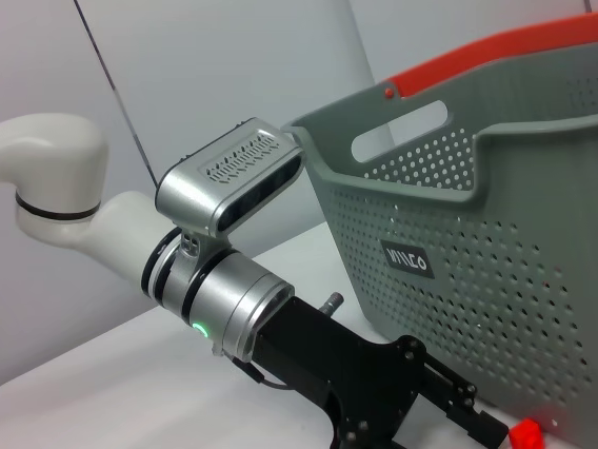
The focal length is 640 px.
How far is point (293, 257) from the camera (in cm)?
82.1
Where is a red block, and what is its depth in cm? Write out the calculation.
Position in the image: (525, 434)
Endpoints: (509, 433), (542, 433)
Size in the image = 542 - 509 = 33 px
Actual size ≈ 1.9 cm
Distance = focal length · actual size / size in the image = 640 · 1.9 / 33 = 36.8 cm
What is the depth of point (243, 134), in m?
0.406
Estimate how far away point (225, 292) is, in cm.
41.2
